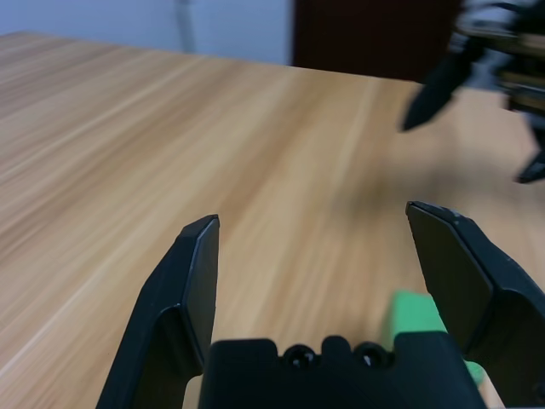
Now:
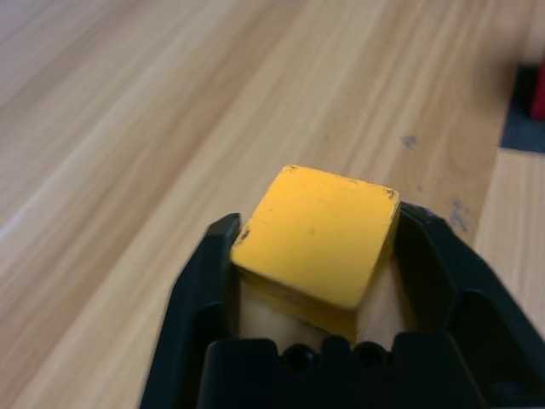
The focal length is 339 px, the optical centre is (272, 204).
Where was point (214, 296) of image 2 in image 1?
on the gripper
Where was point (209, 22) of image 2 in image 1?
[133, 248]
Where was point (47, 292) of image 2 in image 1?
out of view
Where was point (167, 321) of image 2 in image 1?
on the gripper
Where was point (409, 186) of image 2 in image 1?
out of view
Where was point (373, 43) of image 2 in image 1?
[267, 305]
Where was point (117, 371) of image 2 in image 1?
out of view
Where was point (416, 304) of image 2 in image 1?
on the gripper
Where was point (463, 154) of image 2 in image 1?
out of view
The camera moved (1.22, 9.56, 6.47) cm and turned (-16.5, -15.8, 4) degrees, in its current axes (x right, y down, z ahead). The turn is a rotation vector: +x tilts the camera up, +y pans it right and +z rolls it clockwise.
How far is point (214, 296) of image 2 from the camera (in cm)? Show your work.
Match in image 1: it moves with the camera, so can't triangulate
Depth ≈ 8.2 cm
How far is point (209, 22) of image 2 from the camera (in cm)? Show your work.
Match in image 1: (133, 248)
Lens distortion: small
With the camera's turn undone = (133, 248) rotated by (16.5, 15.8, -4) degrees = (234, 155)
Disparity in y = 155 - 22 = 133 px
Pixels from centre = 155 - 204 = -49 px
Depth = (focal length * move down - pixels from centre * move ahead) / disparity = (339 * 9.56 - (-49) * 6.47) / 133 = (3240.84 - (-317.03)) / 133 = 3557.87 / 133 = 26.8 cm
